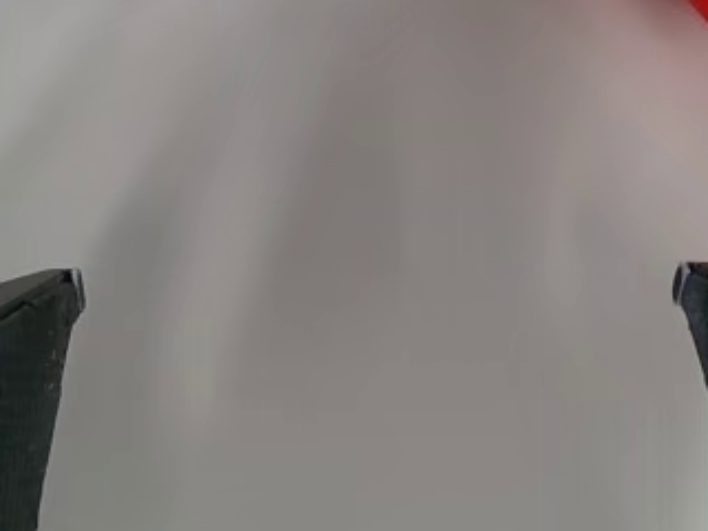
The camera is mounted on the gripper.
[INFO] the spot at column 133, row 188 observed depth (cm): 17.2
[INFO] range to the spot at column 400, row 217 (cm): 16.9
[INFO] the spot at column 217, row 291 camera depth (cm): 16.2
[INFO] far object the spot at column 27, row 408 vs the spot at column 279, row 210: spot at column 279, row 210
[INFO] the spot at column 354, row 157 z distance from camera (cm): 17.6
